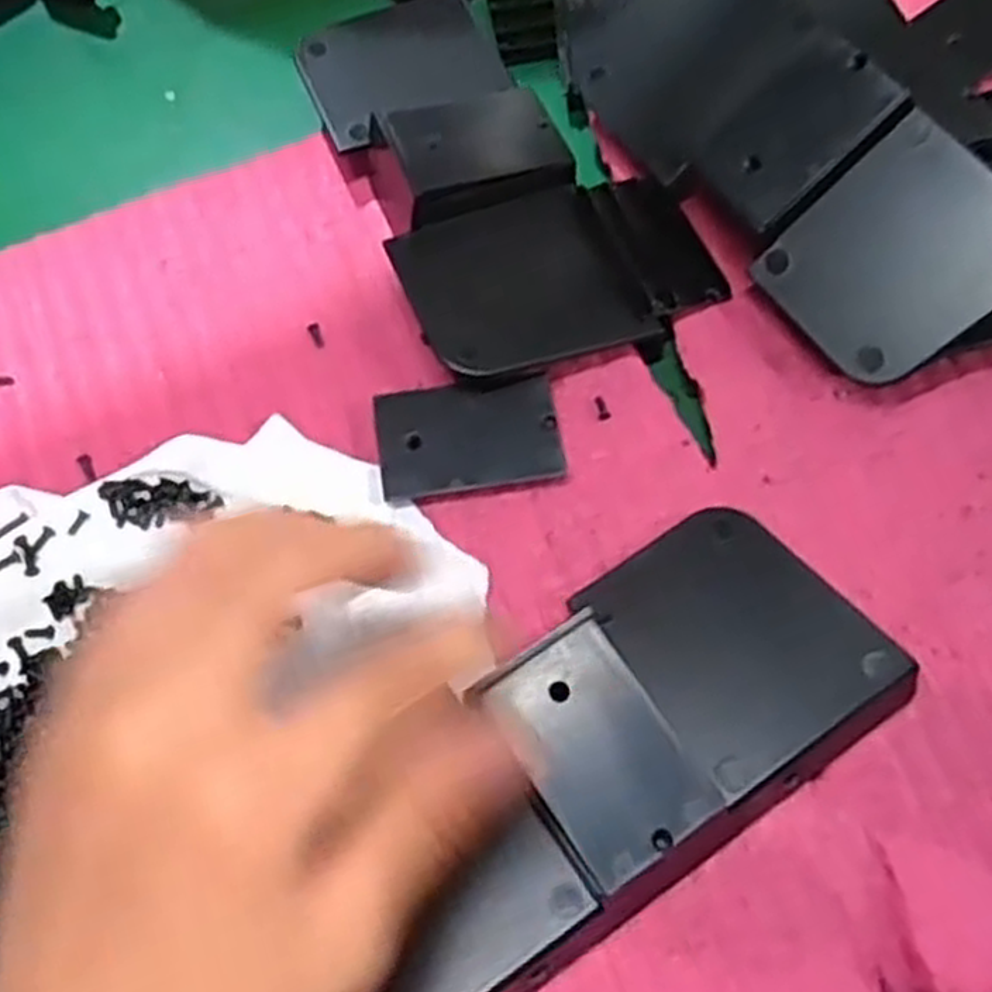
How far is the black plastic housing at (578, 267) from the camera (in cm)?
34.2
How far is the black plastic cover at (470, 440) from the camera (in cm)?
32.5
